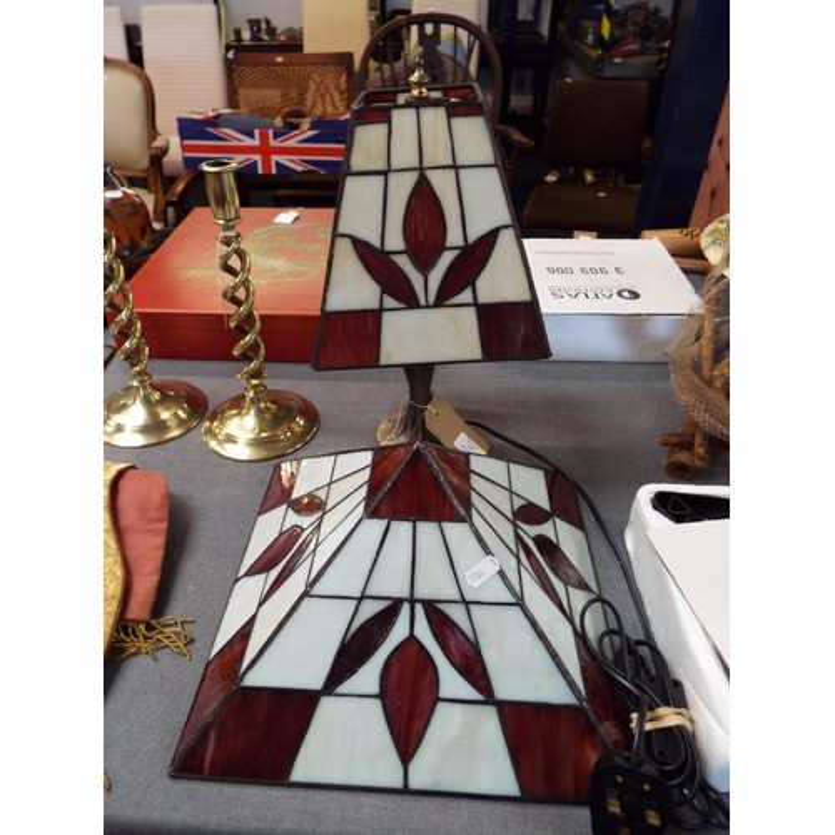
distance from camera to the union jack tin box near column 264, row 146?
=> 185.7 cm
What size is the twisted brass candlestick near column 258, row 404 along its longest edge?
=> 30.4 cm
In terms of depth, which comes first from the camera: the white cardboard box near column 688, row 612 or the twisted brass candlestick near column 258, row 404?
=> The white cardboard box
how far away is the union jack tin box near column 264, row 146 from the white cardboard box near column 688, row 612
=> 137.9 cm
